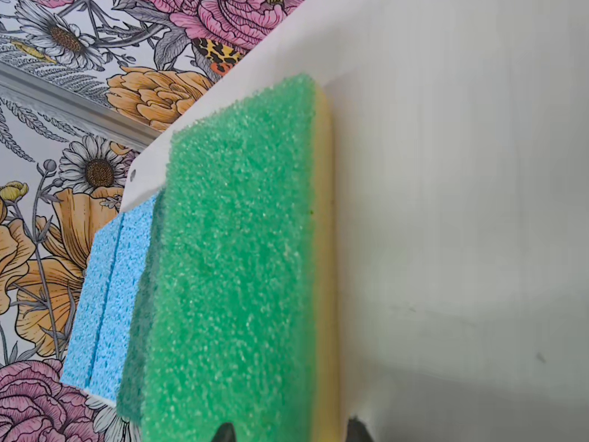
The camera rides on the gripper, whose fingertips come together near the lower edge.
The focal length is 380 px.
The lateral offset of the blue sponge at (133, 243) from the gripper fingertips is 0.11 meters to the left.
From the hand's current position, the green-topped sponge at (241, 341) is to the left.
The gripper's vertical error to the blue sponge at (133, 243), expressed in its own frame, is 0.04 meters down.
